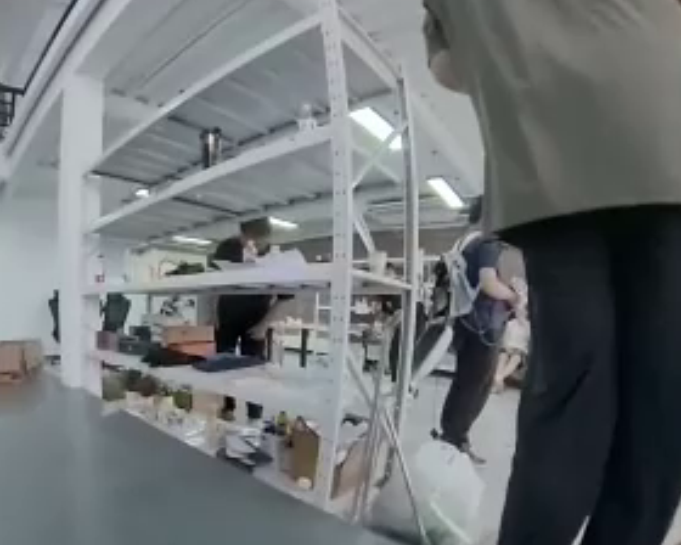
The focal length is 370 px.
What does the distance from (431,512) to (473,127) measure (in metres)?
4.157

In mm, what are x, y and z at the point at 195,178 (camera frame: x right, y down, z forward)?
(-574, -419, 1507)

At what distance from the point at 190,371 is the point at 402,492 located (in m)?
1.026

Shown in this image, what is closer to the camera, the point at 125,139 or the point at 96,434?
the point at 96,434

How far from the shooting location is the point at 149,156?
2119 millimetres

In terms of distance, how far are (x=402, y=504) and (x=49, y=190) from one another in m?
5.753

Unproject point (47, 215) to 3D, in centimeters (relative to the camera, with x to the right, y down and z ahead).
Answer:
(-435.5, -119.0, 461.8)

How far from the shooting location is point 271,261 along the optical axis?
1.301 m

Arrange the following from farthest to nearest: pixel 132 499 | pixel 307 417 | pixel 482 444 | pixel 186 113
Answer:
1. pixel 482 444
2. pixel 186 113
3. pixel 307 417
4. pixel 132 499

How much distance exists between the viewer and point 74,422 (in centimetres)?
137.7

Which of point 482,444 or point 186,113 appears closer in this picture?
point 186,113

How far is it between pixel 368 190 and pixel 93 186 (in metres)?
1.857

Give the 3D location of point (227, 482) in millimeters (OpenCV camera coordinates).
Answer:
(-341, 714, 1085)

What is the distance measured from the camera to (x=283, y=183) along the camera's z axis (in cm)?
167.1

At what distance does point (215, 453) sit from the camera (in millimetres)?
1496

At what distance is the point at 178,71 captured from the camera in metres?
2.922

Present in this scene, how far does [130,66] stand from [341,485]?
3332 mm

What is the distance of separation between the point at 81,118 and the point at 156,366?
2020mm

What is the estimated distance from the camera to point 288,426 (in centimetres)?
160.3

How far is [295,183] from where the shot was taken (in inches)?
66.21

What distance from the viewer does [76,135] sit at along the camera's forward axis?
220.4 centimetres

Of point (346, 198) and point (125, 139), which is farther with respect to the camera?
point (125, 139)

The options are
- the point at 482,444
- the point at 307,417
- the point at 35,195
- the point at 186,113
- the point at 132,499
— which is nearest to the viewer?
the point at 132,499
